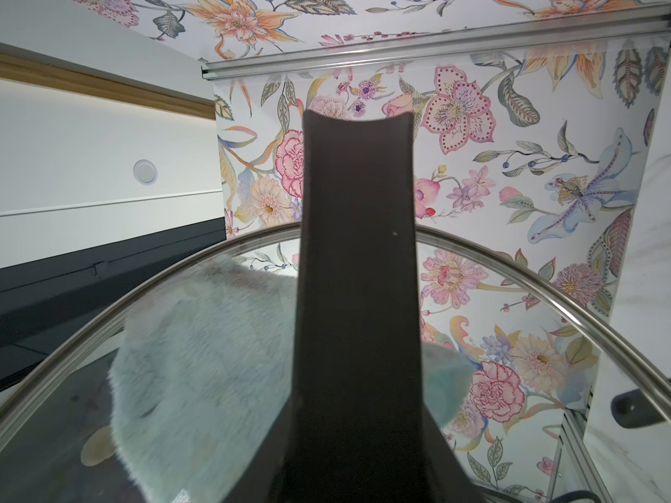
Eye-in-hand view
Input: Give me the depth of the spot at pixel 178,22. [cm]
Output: 55.9 centimetres
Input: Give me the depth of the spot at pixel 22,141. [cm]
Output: 129.0 centimetres
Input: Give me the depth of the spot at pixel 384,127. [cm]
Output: 9.6 centimetres
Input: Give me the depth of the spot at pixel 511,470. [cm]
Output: 73.2 centimetres
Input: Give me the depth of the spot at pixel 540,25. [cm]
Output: 45.7 centimetres
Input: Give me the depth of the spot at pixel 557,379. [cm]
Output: 62.5 centimetres
